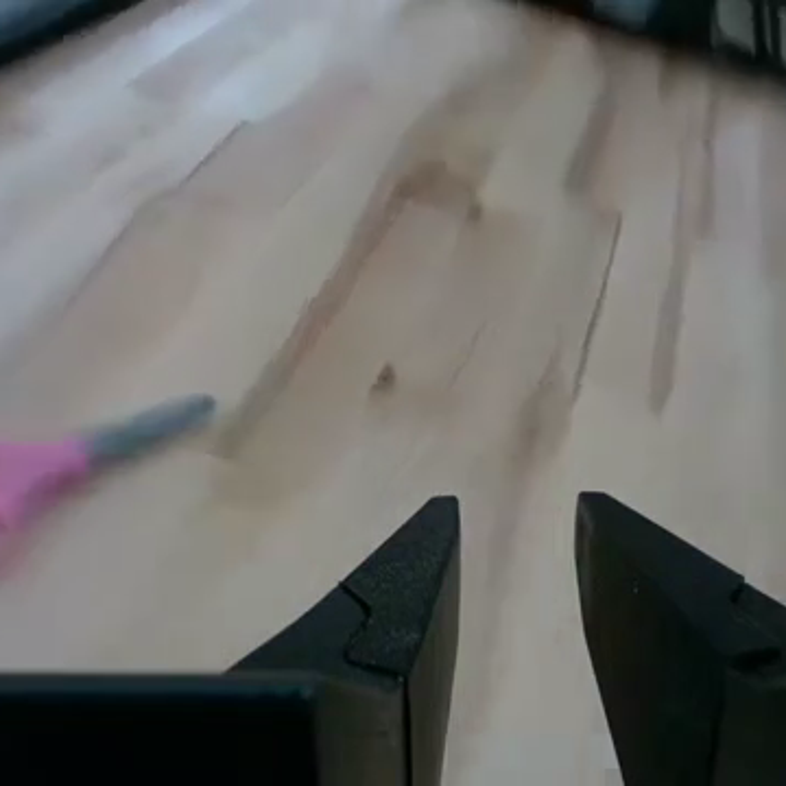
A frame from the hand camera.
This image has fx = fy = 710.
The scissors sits 20.7cm from the gripper's fingertips.
